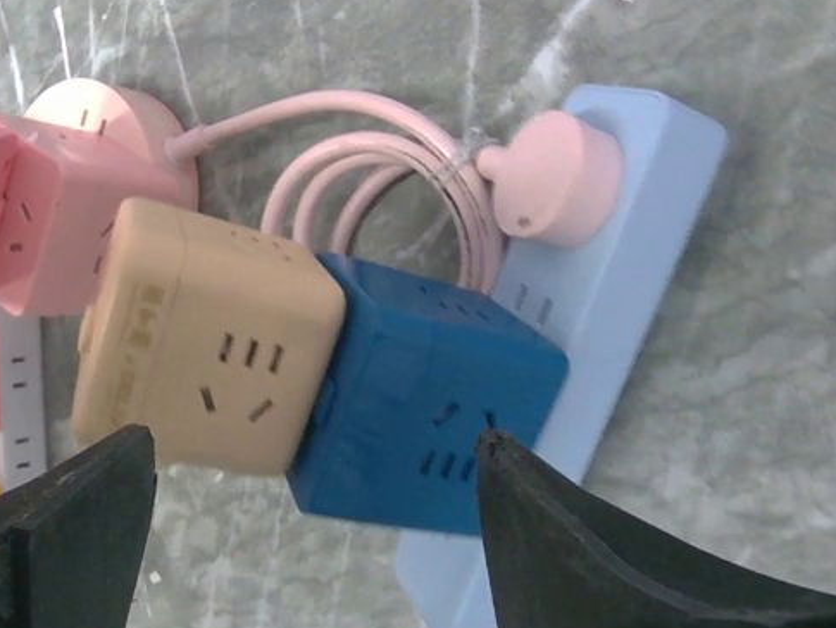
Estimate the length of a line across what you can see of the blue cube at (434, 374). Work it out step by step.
True span ≈ 6.8 cm
Edges: (412, 529), (447, 285)
Span in pixels = √((447 − 412)² + (529 − 285)²) = 246 px
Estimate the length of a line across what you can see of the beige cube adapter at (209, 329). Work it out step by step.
True span ≈ 6.2 cm
Edges: (170, 461), (241, 226)
Span in pixels = √((241 − 170)² + (461 − 226)²) = 245 px
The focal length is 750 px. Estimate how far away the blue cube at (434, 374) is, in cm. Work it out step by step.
Distance = focal length × true span ÷ span in pixels = 750 × 6.8 ÷ 246 = 20.7 cm
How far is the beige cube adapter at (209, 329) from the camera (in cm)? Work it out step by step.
Distance = focal length × true span ÷ span in pixels = 750 × 6.2 ÷ 245 = 19.0 cm
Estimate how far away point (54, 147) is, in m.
0.261
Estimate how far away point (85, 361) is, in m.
0.180
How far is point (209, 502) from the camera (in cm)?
34.2
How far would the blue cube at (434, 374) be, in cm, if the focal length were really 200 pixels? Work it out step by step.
Distance = focal length × true span ÷ span in pixels = 200 × 6.8 ÷ 246 = 5.5 cm
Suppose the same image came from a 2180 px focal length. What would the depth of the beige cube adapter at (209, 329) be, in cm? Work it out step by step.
Distance = focal length × true span ÷ span in pixels = 2180 × 6.2 ÷ 245 = 55.2 cm
